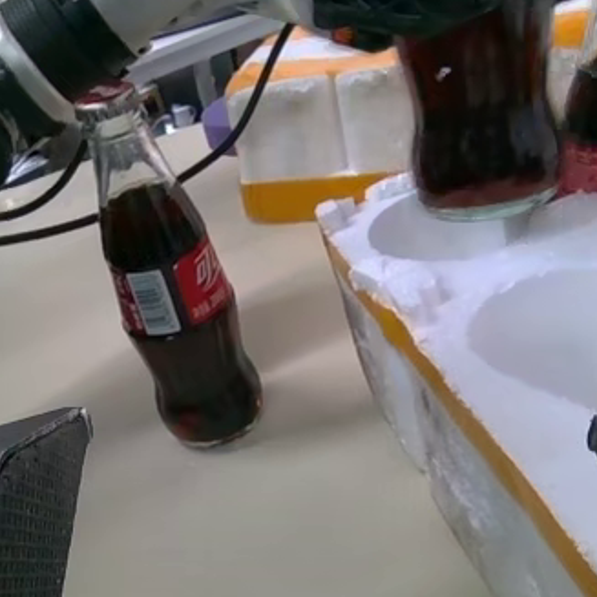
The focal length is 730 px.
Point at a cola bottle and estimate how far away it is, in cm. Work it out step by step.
Pixel: (486, 132)
Edge pixels: (410, 89), (544, 85)
Size in pixels = sqrt((544 - 410)^2 + (89 - 85)^2) = 134 px
Physical size: about 4.8 cm
Distance = focal length * physical size / size in pixels = 730 * 4.8 / 134 = 26.1 cm
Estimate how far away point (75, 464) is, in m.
0.10
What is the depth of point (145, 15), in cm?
30.3
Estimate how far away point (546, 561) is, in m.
0.20
